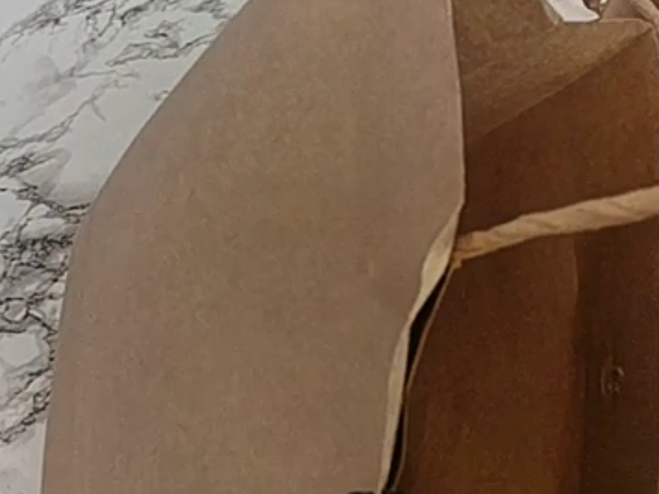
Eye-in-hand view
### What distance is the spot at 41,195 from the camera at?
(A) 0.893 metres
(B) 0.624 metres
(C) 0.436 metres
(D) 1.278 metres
C

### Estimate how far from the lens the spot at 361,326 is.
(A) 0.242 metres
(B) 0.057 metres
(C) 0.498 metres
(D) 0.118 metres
D

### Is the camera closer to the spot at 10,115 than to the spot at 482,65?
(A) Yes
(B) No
B

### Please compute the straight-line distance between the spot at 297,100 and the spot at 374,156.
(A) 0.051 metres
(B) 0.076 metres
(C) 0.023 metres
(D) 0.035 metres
D

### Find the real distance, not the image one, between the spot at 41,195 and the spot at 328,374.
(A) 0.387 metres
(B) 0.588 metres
A

